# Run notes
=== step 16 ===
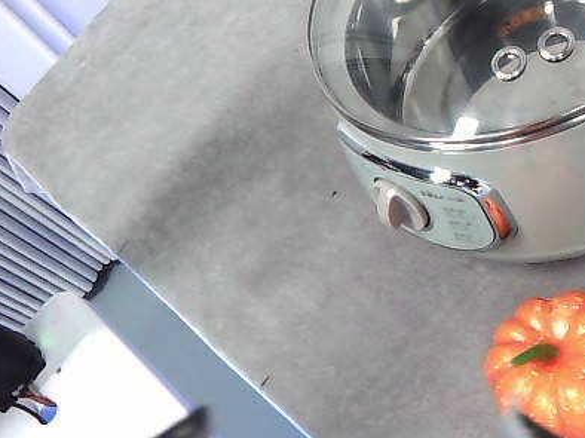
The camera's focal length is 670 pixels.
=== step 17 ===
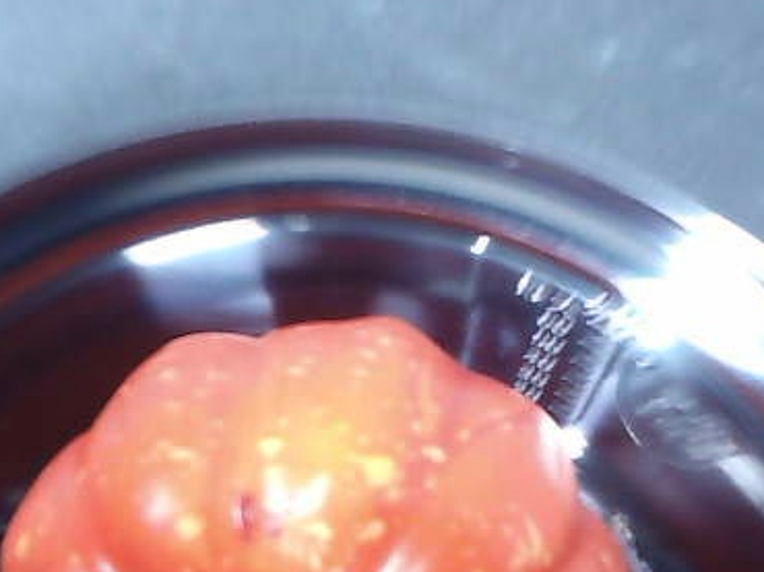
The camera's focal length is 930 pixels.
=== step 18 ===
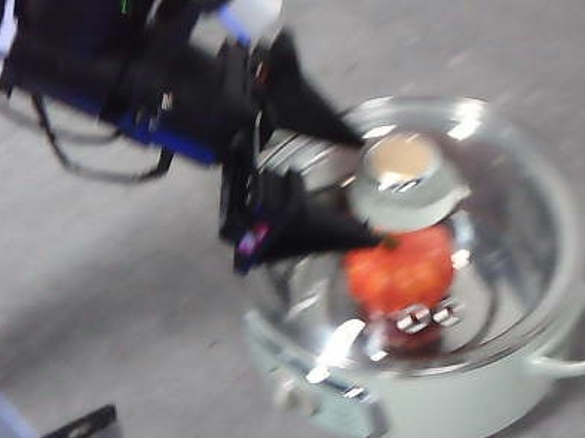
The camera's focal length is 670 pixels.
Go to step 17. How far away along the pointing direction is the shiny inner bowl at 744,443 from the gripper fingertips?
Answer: 0.054 m
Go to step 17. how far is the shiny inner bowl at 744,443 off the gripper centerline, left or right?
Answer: right: 0.088 m
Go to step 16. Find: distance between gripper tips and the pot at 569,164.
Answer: 0.227 m
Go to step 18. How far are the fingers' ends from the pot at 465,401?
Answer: 0.288 m
